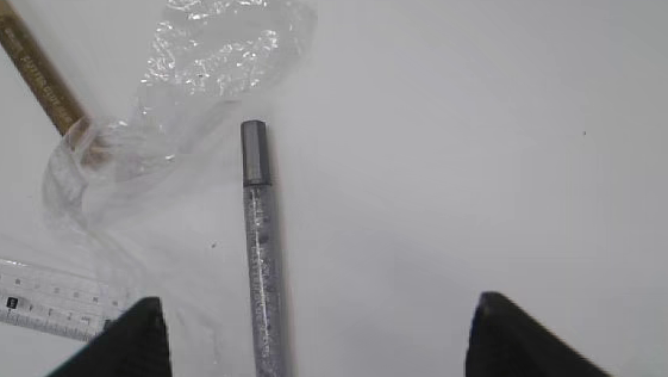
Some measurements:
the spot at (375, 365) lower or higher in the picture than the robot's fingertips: lower
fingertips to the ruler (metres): 0.23
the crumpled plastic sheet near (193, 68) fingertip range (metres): 0.21
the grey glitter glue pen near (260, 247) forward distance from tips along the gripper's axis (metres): 0.14
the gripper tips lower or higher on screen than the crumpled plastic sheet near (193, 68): lower
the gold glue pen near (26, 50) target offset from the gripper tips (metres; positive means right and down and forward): -0.15, -0.01, 0.21
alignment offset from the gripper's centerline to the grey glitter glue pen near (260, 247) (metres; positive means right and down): -0.02, 0.06
